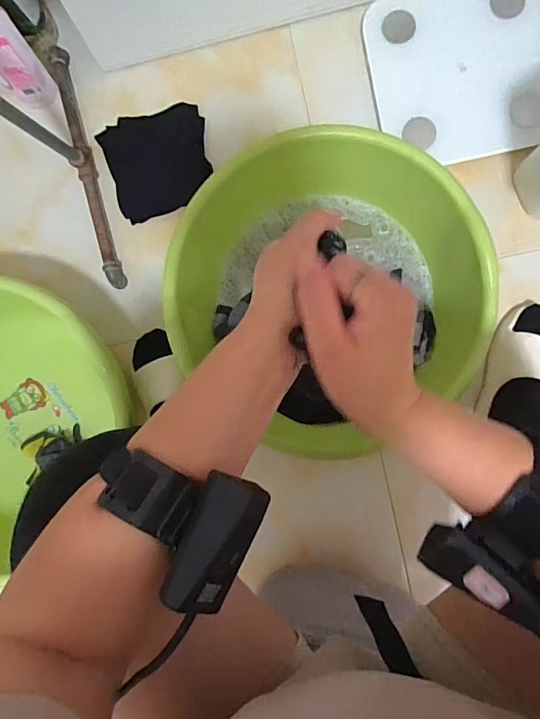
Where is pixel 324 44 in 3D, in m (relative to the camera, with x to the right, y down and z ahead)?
(0.095, -0.545, 0.722)

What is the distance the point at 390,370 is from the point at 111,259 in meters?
0.630

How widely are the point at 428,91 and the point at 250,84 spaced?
30.4 centimetres

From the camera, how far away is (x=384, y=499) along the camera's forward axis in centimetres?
75.7

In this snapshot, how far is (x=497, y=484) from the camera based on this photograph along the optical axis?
238 mm

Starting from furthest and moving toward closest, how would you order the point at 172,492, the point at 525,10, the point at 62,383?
the point at 62,383 > the point at 525,10 > the point at 172,492

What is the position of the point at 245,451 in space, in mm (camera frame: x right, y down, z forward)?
(-15, 59, 270)

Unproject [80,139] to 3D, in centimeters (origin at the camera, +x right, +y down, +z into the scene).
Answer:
(-32.6, -38.2, 74.7)

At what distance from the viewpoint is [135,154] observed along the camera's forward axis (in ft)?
2.430

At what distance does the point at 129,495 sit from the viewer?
232 mm

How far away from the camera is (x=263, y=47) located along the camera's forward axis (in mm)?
734

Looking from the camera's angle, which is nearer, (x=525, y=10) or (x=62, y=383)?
(x=525, y=10)

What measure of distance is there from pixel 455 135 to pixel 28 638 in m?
0.817

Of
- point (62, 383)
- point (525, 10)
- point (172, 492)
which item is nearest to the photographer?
point (172, 492)

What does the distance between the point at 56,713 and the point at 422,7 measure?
0.946 meters

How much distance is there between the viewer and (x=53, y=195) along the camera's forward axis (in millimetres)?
748

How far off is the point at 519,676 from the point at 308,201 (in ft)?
2.161

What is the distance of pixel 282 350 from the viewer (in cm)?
26.7

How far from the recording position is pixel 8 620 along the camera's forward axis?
222 mm

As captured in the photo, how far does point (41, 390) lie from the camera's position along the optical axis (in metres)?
0.776

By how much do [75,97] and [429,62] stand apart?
0.612 metres

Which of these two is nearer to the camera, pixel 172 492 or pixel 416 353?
pixel 172 492

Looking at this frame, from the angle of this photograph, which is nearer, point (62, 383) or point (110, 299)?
point (110, 299)
